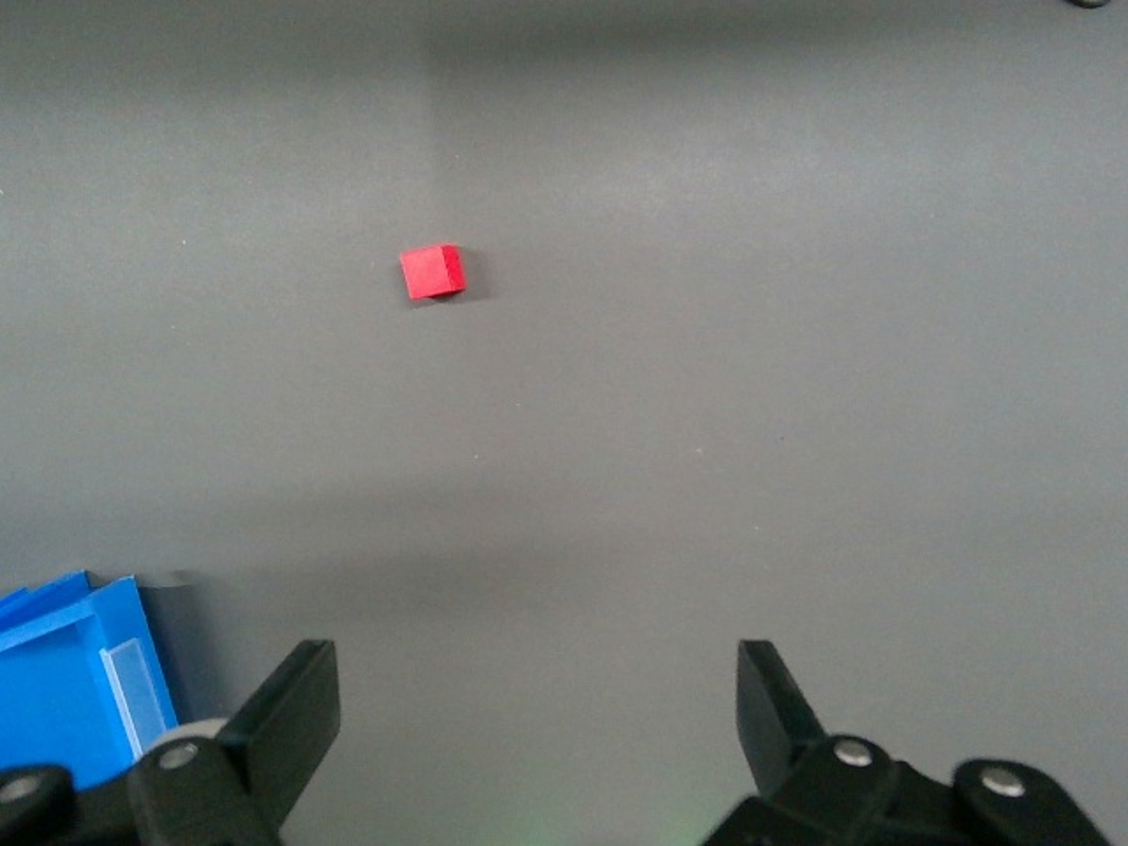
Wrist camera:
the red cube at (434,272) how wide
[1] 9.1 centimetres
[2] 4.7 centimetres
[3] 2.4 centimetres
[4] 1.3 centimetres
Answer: 2
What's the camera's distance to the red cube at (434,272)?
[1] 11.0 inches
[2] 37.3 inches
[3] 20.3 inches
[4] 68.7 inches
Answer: 3
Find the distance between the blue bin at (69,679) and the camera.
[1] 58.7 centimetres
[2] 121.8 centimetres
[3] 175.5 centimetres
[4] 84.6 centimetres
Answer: 1
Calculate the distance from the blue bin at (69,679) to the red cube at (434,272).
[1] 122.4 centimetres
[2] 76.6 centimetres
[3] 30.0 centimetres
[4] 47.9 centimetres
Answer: 4
